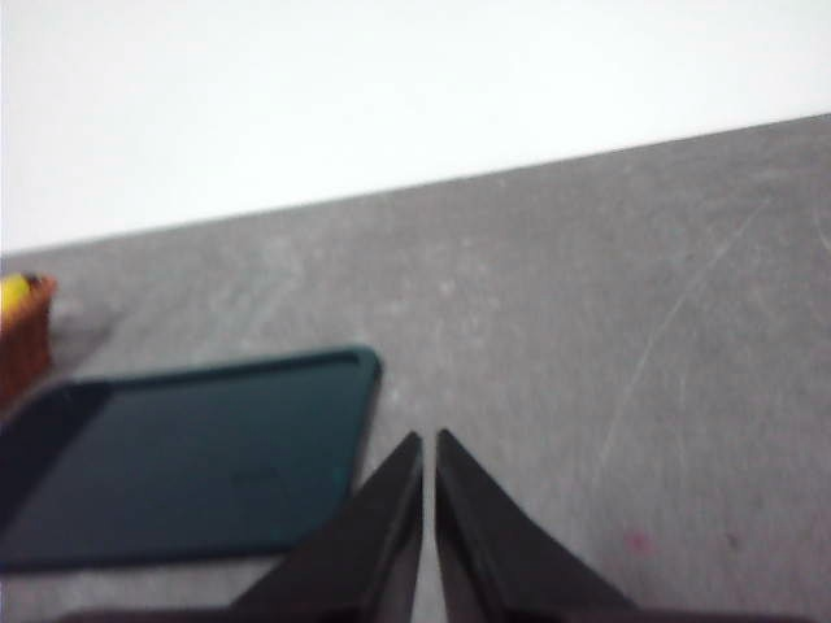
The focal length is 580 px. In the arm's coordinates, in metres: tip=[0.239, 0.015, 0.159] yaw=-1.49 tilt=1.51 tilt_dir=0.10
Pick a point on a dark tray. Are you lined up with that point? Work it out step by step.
Dark tray: pixel (181, 454)
Where the gripper would land if it went straight down: below the image
Gap right in the image ≈ -0.179 m
Gap up in the image ≈ 0.187 m
Image right, in the arm's axes = (cos(yaw), sin(yaw)) = (cos(-1.49), sin(-1.49)) = (0.081, -0.997)
Image up, in the arm's axes = (-sin(yaw), cos(yaw)) = (0.997, 0.081)
Move = gap right × image right + gap up × image up = -0.179 × (0.081, -0.997) + 0.187 × (0.997, 0.081) = (0.172, 0.194) m
New position = tip + move = (0.239, 0.015) + (0.172, 0.194) = (0.411, 0.209) m
Length of the move = √(0.172² + 0.194²) = 0.259 m
Lined up (within 0.02 m)? 0.259 ≥ 0.02, so no
